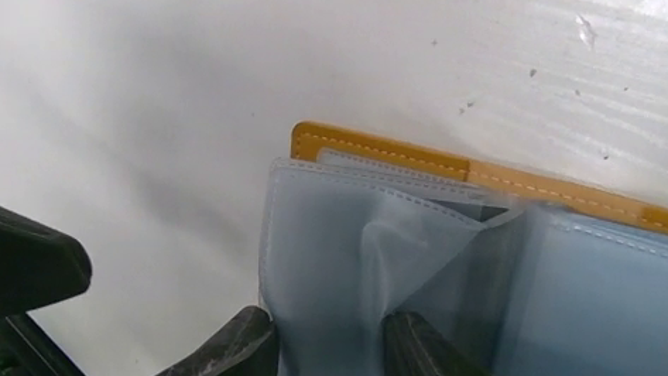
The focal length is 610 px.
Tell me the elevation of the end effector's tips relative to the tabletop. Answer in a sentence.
The tips are 0.036 m up.

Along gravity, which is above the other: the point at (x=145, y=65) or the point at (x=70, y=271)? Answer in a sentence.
The point at (x=70, y=271) is higher.

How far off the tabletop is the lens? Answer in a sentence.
It's 0.143 m up.

